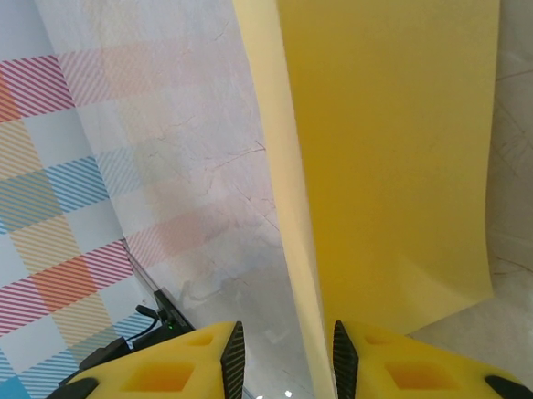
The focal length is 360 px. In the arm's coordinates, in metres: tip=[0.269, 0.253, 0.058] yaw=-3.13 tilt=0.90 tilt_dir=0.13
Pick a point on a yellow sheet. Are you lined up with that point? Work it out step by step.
Yellow sheet: pixel (373, 74)
Where the gripper would land, going straight down: (379, 276)
Offset right in the picture ≈ -0.009 m
Offset up in the picture ≈ 0.059 m
Picture right, in the arm's axes = (cos(yaw), sin(yaw)) = (cos(-3.13), sin(-3.13)) = (-1.000, -0.012)
Picture up, in the arm's axes = (-sin(yaw), cos(yaw)) = (0.012, -1.000)
Move = offset right * picture right + offset up * picture up = -0.009 * (-1.000, -0.012) + 0.059 * (0.012, -1.000) = (0.010, -0.059) m
New position = tip + move = (0.269, 0.253) + (0.010, -0.059) = (0.279, 0.194) m
Length of the move = sqrt(0.010^2 + (-0.059)^2) = 0.060 m
Lined up (within 0.02 m)? 0.060 >= 0.02, so no
